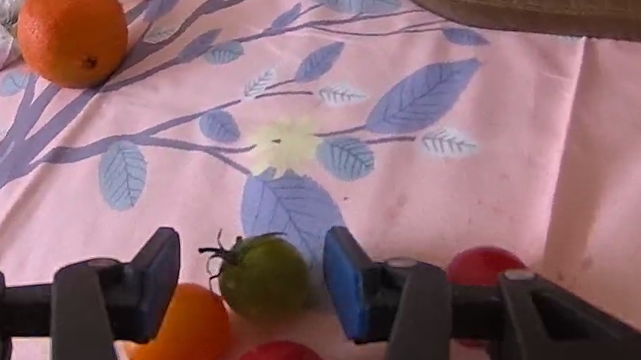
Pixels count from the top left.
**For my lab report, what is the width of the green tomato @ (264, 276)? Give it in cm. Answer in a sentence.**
For the green tomato @ (264, 276), the width is 2.9 cm.

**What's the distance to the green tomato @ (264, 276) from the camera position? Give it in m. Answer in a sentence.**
The green tomato @ (264, 276) has a depth from the camera of 0.158 m.

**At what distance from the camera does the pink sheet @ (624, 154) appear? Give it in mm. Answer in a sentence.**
The estimated depth of the pink sheet @ (624, 154) from the camera is 150 mm.

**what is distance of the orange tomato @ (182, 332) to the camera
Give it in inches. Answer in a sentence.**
The range from the camera to the orange tomato @ (182, 332) is 6.0 in.

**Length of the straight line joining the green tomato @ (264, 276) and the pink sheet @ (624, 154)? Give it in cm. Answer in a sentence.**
The real-world distance between the green tomato @ (264, 276) and the pink sheet @ (624, 154) is approximately 12.6 cm.

